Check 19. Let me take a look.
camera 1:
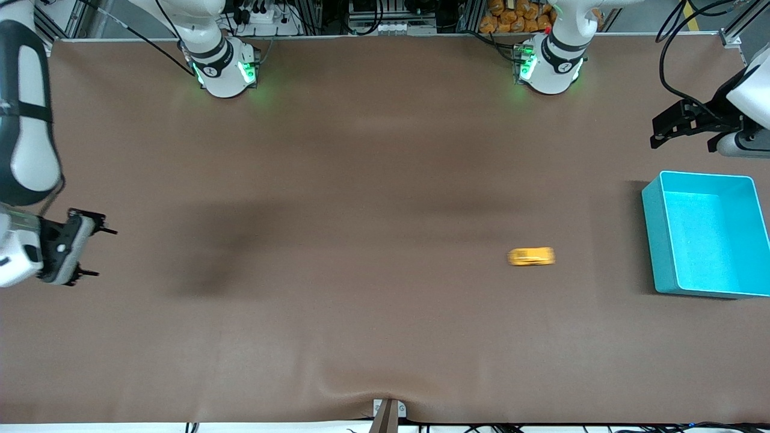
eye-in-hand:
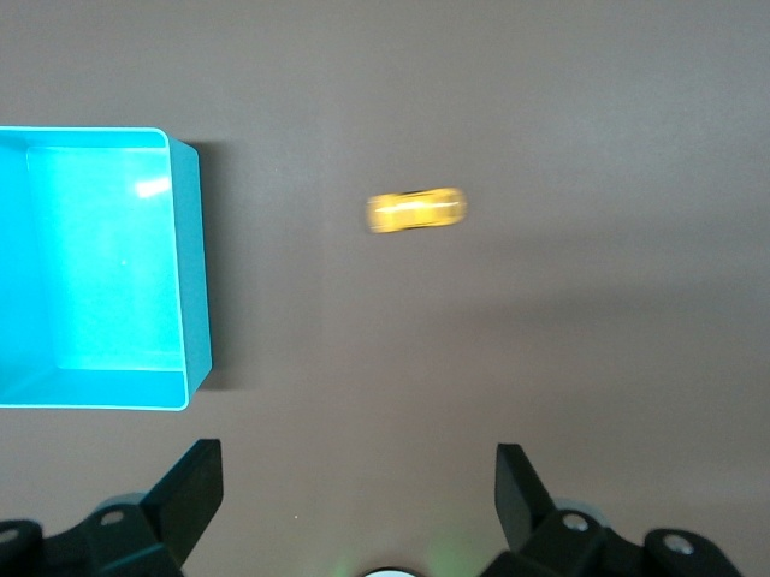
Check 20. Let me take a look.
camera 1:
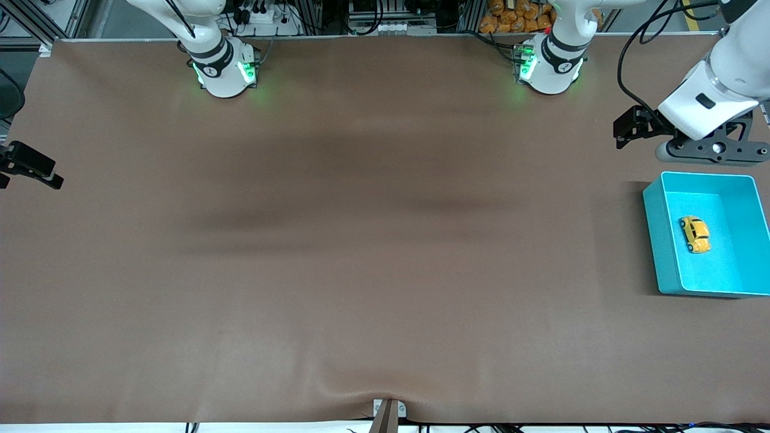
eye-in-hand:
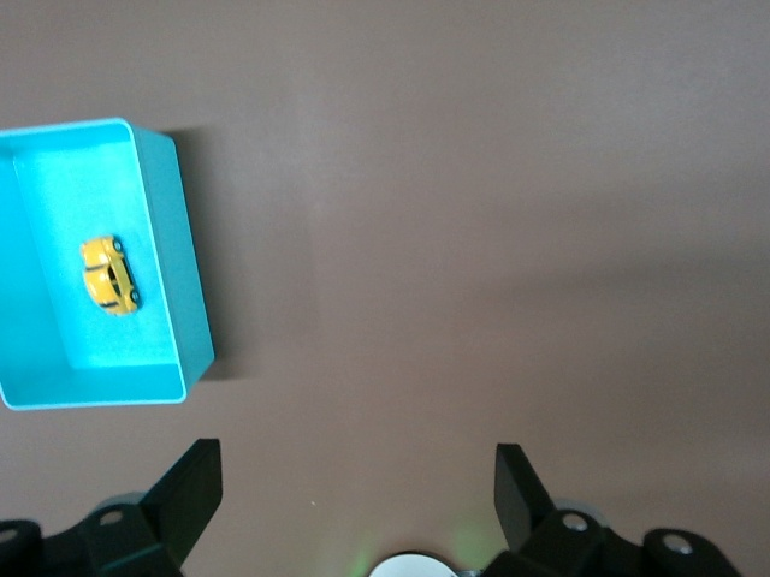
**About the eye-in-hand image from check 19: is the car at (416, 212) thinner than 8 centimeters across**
yep

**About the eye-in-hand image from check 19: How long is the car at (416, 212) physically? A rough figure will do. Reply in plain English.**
I make the car at (416, 212) about 13 centimeters.

